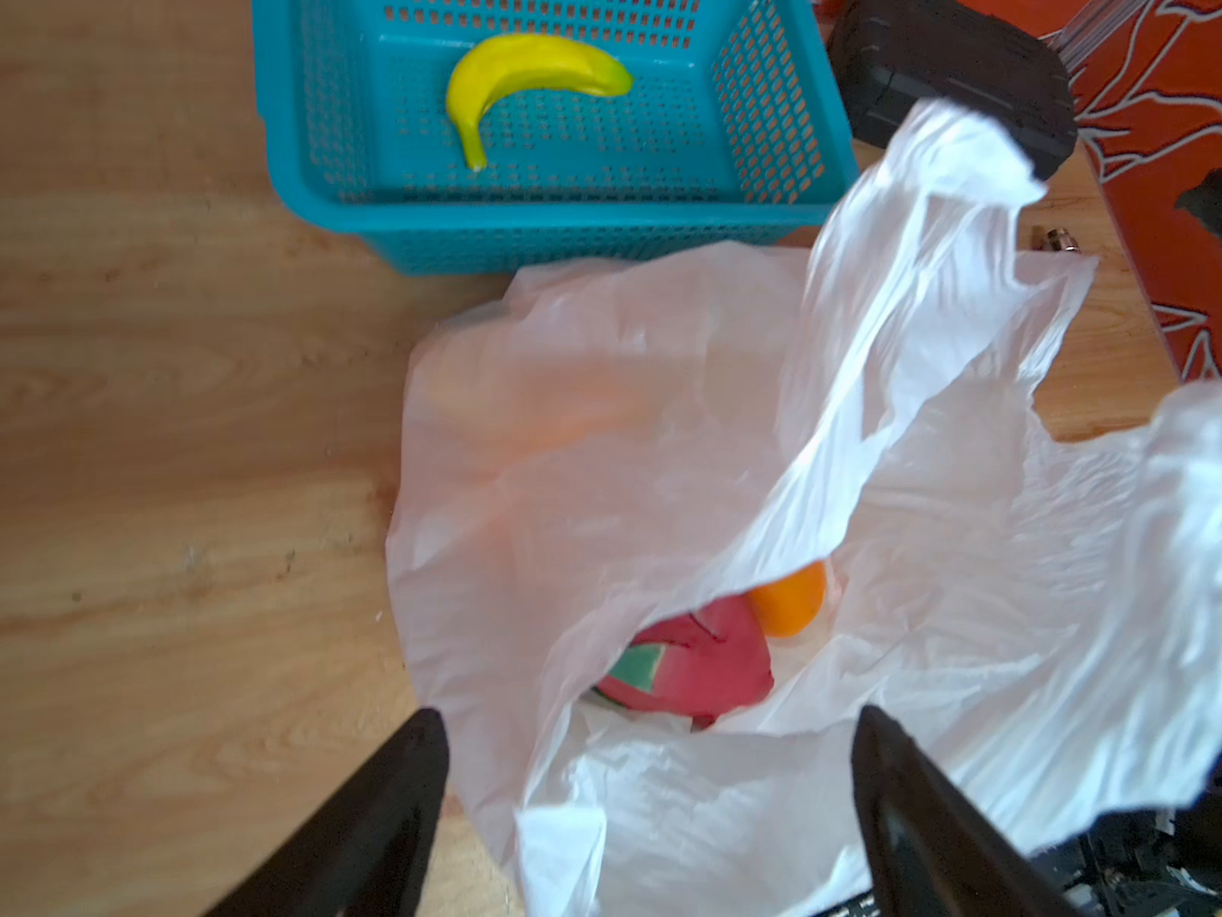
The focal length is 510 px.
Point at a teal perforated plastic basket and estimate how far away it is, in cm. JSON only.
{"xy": [718, 154], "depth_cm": 45.3}
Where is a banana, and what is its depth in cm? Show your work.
Location: (509, 65)
Endpoints: (452, 121), (593, 46)
Size in pixels = sqrt((593 - 452)^2 + (121 - 46)^2) = 160 px
Physical size: about 12.7 cm
Depth = focal length * physical size / size in pixels = 510 * 12.7 / 160 = 40.5 cm
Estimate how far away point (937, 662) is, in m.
0.237
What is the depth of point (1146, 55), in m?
0.616
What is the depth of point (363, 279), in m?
0.352
